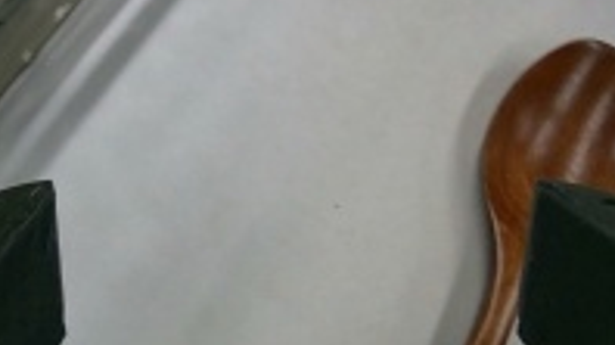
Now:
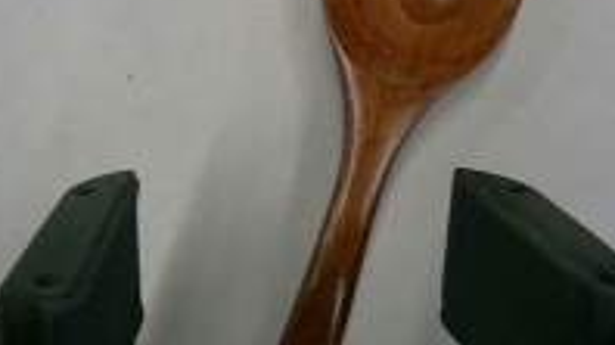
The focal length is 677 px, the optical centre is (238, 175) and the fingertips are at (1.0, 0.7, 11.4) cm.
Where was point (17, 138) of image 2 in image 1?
[252, 235]
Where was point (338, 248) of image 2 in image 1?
out of view
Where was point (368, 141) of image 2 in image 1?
[506, 280]
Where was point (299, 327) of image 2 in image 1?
out of view
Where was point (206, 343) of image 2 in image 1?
out of view
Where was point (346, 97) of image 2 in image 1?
[493, 246]
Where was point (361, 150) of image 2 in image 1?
[501, 286]
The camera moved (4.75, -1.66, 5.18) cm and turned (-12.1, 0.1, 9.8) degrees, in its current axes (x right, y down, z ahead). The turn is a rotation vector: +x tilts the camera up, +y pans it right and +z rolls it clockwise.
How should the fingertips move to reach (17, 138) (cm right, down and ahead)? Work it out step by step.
Same point in image 1: (252, 235)
Lens distortion: small
Corrected for the turn = (252, 235) rotated by (12.1, -0.1, -9.8) degrees = (249, 89)
Disparity in x = 249 - 17 = 232 px
Pixels from centre = 249 - 238 = 11 px
Depth = (focal length · move right - pixels from centre · move ahead) / disparity = (677 · 4.75 - 11 · 5.18) / 232 = (3215.75 - 56.98) / 232 = 3158.77 / 232 = 13.6 cm
Right of the camera = (x - centre x) · depth / focal length = (17 - 238) · 13.6 / 677 = -4.4 cm
Down from the camera = (y - centre y) · depth / focal length = (138 - 175) · 13.6 / 677 = -0.7 cm
Offset = (right, down, depth) - fingertips = (-4.4, -0.7, 13.6) - (1.0, 0.7, 11.4) = (-5.4, -1.4, 2.2) cm
Between the fingers? no
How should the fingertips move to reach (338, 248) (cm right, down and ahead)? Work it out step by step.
Same point in image 1: out of view, so can't triangulate
Estimated depth ≈ 12.9 cm
Right of the camera = (x - centre x) · depth / focal length = (338 - 238) · 12.9 / 677 = 1.9 cm
Down from the camera = (y - centre y) · depth / focal length = (248 - 175) · 12.9 / 677 = 1.4 cm
Offset = (right, down, depth) - fingertips = (1.9, 1.4, 12.9) - (1.0, 0.7, 11.4) = (0.9, 0.7, 1.5) cm
Between the fingers? maybe
